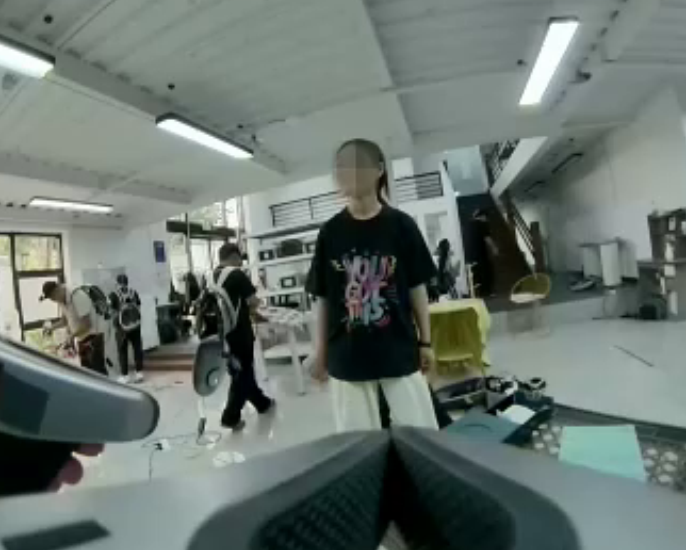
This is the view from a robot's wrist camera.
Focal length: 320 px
If I'm looking through this camera, how far away is point (510, 320) (metres)?
Answer:
Approx. 3.99 m
How much further away from here is point (395, 18) than the black T-shirt at pixel (376, 288) (metres)?
Answer:
Approx. 0.83 m
Roughly how far is the black T-shirt at pixel (376, 288) from point (437, 58) in the actual scene (metres)?
Answer:
Approx. 2.55 m
From this vantage point, how far off is point (214, 3) (metres)?
Answer:
Approx. 1.68 m
Please compute the straight-line distance between point (510, 320) and point (395, 18). Give it in metres.
Answer:
Approx. 3.76 m
